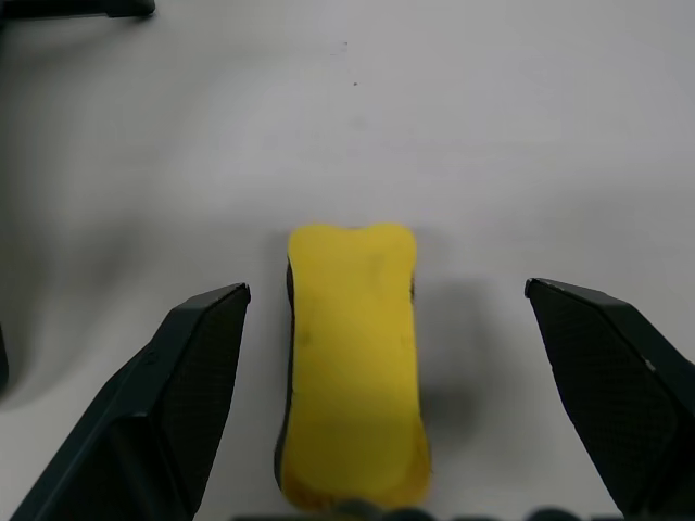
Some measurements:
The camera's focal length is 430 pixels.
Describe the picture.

A yellow, eraser-like block with a dark underside sits on a pale surface between two black gripper fingers.

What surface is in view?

A plain whitish-grey surface

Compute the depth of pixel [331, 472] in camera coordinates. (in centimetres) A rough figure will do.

9

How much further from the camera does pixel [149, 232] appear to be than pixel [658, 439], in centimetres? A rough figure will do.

7

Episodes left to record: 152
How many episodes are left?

152 episodes

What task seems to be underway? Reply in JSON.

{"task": "picking up or placing a yellow eraser-like block"}

